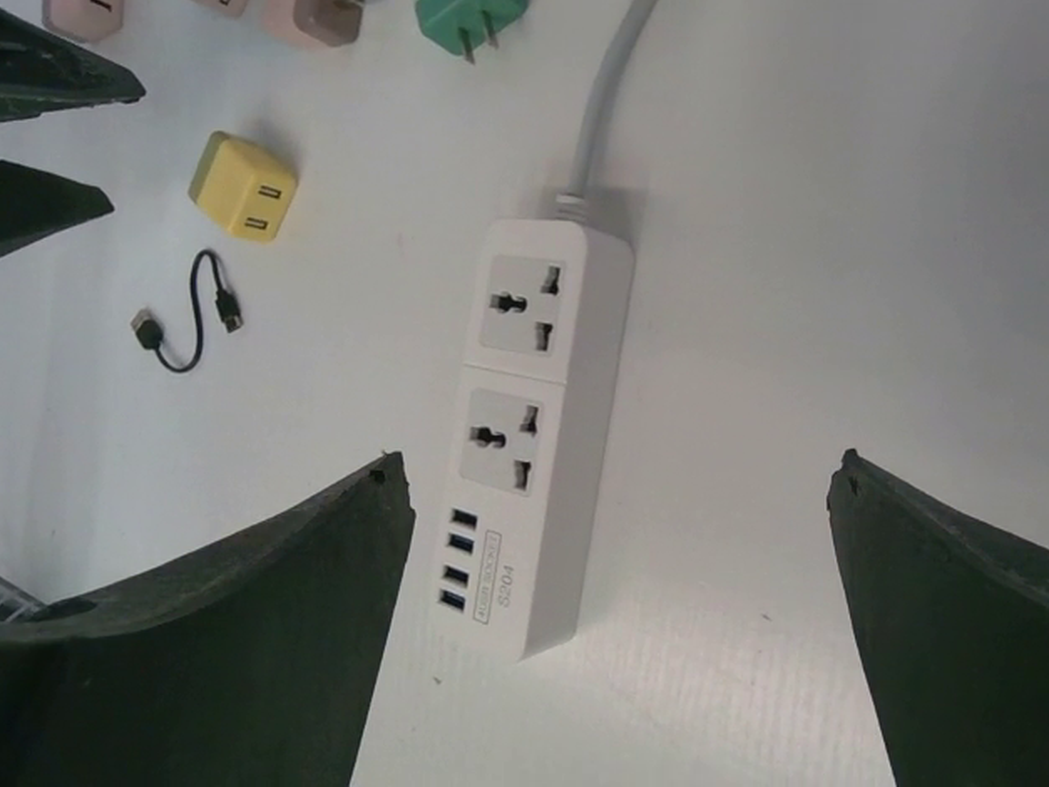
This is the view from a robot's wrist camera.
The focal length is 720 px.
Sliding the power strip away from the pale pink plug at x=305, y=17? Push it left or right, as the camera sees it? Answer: Right.
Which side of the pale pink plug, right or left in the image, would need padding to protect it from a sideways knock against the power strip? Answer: Right.
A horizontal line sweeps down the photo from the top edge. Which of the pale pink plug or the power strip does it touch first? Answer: The pale pink plug.
